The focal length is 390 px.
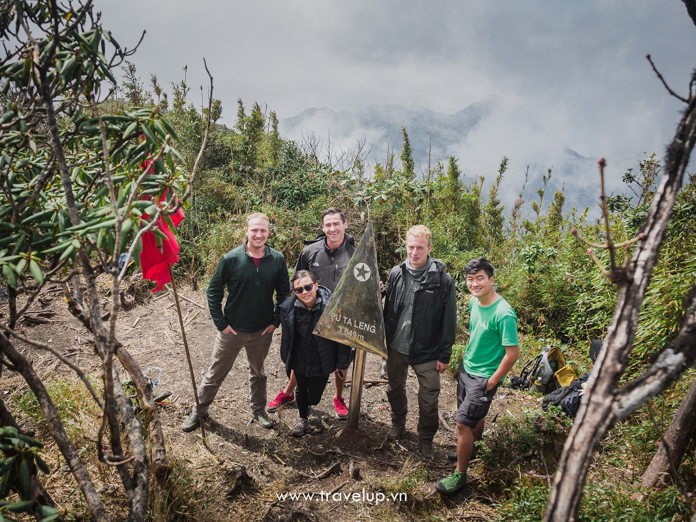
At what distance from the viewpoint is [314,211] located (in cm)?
810

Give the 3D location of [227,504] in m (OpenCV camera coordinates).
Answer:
(-0.85, 1.73, 2.79)

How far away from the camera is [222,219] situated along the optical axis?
29.5ft

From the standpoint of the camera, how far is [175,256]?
7.73ft

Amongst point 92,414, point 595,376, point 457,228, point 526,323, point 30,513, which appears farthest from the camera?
point 457,228

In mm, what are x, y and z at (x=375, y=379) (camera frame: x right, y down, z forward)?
(353, 1524, 5088)

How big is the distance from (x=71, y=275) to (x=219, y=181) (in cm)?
778

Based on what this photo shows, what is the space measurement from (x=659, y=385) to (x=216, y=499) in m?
2.74

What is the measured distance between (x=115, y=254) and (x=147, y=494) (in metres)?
1.27

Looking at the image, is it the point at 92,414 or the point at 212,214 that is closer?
the point at 92,414

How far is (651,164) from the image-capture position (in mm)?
6124

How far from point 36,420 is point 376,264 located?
10.4 ft

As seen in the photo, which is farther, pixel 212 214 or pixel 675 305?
pixel 212 214

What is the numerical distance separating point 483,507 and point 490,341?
1.25m

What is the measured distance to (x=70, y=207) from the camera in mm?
1648

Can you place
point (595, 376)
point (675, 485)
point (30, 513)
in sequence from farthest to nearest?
point (675, 485), point (30, 513), point (595, 376)

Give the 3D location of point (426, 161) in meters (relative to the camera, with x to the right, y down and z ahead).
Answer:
(1.88, -2.39, 9.53)

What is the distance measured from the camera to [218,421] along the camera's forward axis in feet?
13.1

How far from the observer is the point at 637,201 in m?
6.24

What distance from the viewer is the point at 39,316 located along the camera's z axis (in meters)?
6.05

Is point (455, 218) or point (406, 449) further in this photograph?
point (455, 218)

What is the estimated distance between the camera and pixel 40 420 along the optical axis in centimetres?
329

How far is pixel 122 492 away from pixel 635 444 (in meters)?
4.09
